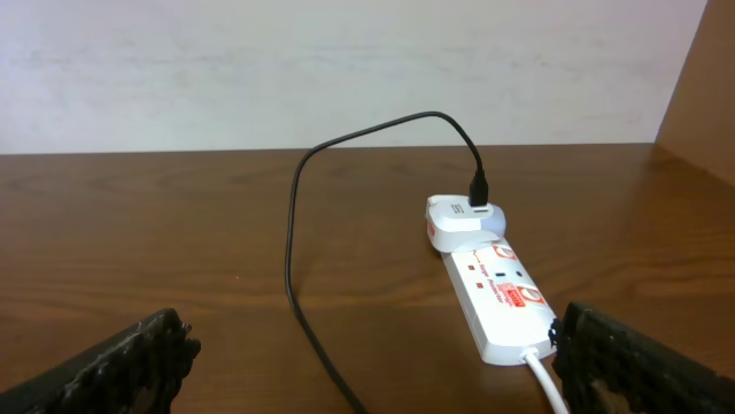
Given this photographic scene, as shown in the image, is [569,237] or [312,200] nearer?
[569,237]

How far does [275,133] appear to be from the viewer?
0.59 metres

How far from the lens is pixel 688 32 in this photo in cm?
54.6

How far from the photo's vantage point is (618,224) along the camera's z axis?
423 mm

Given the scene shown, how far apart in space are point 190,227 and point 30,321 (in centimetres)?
15.6

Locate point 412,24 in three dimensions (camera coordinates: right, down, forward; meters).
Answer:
(0.069, -0.254, 0.523)

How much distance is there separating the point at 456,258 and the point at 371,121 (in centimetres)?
32.1

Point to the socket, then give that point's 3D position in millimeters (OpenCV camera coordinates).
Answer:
(494, 292), at (104, 70, 298)

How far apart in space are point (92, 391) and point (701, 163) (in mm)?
744

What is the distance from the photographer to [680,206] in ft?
1.50

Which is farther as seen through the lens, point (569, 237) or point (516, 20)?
point (516, 20)

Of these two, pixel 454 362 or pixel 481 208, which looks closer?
pixel 454 362

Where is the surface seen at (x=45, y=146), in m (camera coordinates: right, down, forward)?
(-0.500, -0.092, 0.578)

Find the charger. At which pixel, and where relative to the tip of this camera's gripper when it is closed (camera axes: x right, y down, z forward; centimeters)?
(289, 230), offset (-7.4, -0.9, 27.7)

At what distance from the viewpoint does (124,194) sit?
48.4 cm

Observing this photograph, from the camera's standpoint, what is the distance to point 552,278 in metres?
0.35

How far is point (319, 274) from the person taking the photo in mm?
351

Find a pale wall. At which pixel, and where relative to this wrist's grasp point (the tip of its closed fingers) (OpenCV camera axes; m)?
[343, 69], offset (-0.029, -0.234, 0.453)

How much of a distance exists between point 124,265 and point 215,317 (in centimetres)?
13.2

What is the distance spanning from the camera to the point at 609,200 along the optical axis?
0.47m
